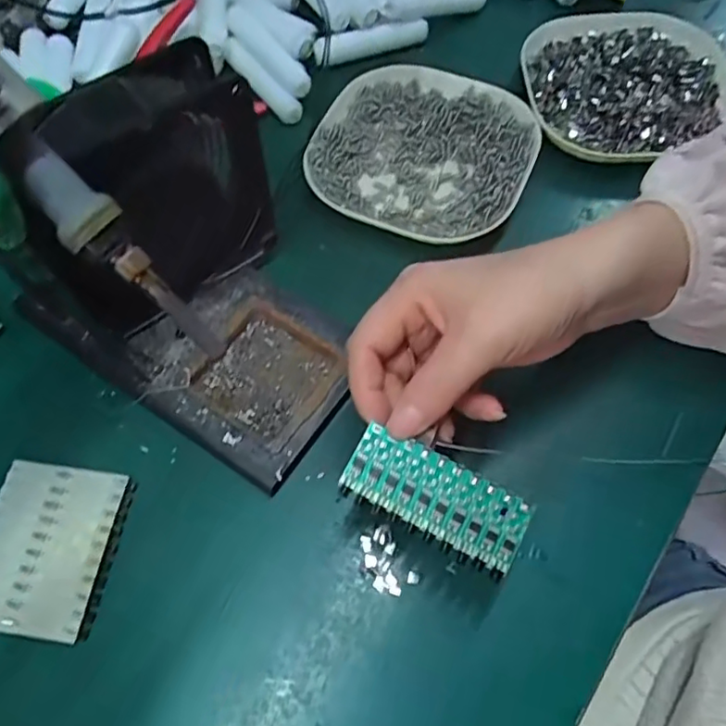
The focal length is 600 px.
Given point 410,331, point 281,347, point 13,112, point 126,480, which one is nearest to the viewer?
point 13,112

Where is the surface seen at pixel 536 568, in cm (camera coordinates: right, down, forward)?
(8.4, 9.9, 29.3)

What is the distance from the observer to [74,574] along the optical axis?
0.971ft

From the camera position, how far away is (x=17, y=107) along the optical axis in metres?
0.190

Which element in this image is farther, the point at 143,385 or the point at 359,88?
the point at 359,88

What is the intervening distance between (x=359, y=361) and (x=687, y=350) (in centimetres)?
20.1

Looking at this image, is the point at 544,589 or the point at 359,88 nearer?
the point at 544,589

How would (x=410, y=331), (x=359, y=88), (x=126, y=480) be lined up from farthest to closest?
(x=359, y=88) > (x=126, y=480) > (x=410, y=331)

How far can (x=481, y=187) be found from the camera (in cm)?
39.4

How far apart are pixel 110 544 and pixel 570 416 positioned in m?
0.257

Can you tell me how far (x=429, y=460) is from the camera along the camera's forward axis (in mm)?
266

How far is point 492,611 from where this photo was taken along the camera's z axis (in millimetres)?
288

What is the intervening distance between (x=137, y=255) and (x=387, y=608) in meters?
0.196

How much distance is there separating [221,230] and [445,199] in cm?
14.9

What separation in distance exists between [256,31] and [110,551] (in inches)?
14.47

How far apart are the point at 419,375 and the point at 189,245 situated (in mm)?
180

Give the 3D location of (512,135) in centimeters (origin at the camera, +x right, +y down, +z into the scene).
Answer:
(10.1, -15.4, 40.9)

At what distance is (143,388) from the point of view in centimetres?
33.5

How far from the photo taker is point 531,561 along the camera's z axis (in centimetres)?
29.4

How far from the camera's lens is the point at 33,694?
307mm

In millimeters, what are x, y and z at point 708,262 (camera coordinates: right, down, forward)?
(164, -48, 287)

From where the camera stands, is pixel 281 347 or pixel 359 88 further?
pixel 359 88

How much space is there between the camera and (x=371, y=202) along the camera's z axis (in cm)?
39.5
